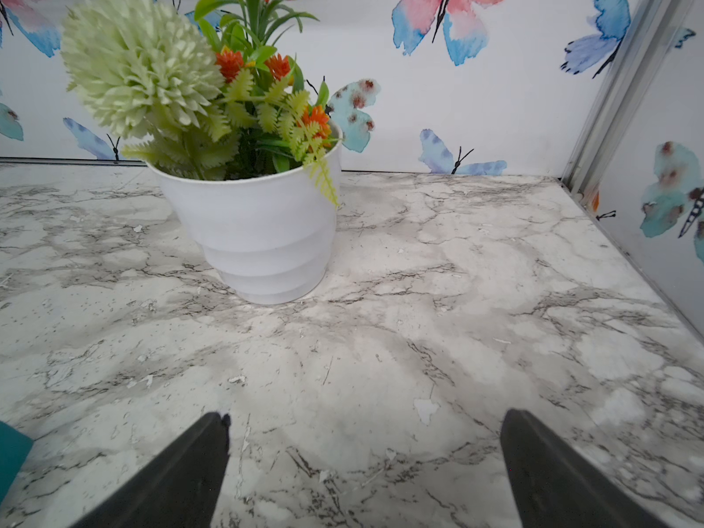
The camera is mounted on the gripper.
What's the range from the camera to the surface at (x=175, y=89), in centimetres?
The camera is 14.0 centimetres from the surface at (x=175, y=89).
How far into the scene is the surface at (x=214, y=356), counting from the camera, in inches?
The camera is 8.4 inches from the surface at (x=214, y=356).
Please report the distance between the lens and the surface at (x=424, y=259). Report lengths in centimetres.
I'd estimate 29.0 centimetres.
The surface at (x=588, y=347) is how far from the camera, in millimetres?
Roughly 219 millimetres.
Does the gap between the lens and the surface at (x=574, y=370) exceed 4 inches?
Yes
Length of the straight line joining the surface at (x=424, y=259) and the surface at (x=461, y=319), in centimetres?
My estimate is 7.1 centimetres.
